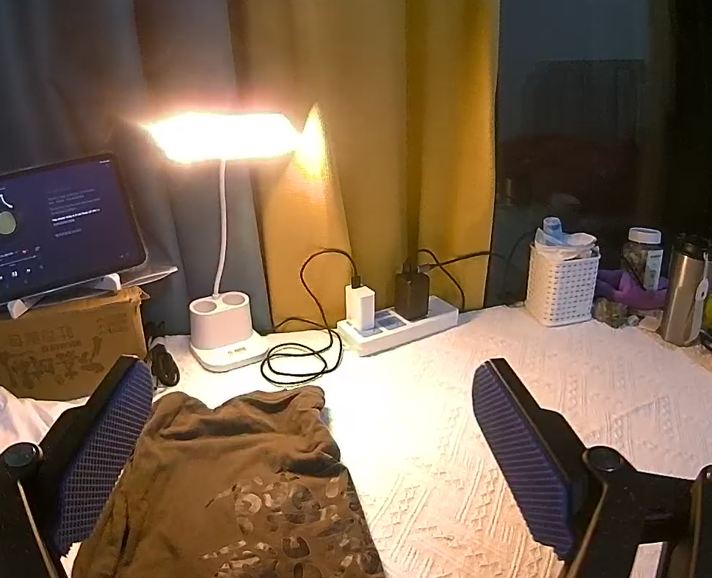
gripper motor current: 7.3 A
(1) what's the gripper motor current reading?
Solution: 7.3 A
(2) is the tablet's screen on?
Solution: Yes, the tablet's screen is on.
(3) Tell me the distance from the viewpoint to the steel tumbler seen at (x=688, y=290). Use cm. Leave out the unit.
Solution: 53.8
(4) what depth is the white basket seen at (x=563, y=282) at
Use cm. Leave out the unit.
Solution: 63.8
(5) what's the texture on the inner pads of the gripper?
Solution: The pads have a fine grid of small raised bumps.
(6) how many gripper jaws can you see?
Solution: There are two gripper jaws in view.
